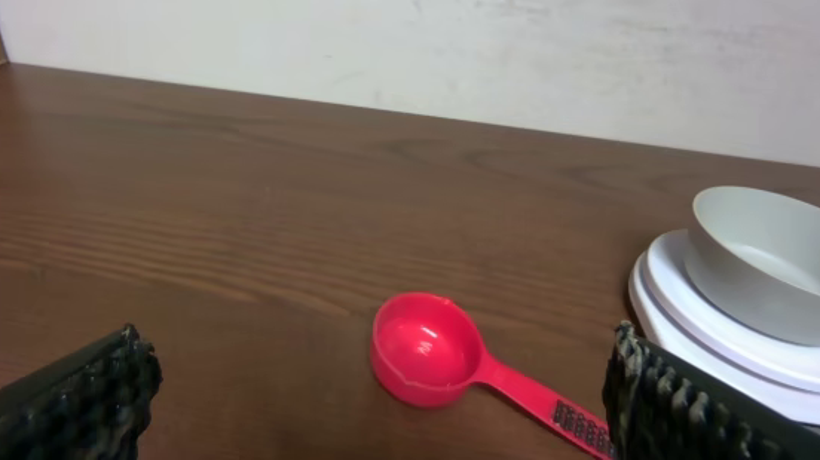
- What is the two-direction offset between the gripper axis and the scale near x=795, y=377? (in cm)
= right by 23.1, then down by 14.0
- Which side would I find the bowl near x=773, y=251 on relative to my fingers, left or right?
= right
- left or right of the gripper, the scoop near x=433, y=358?
= right
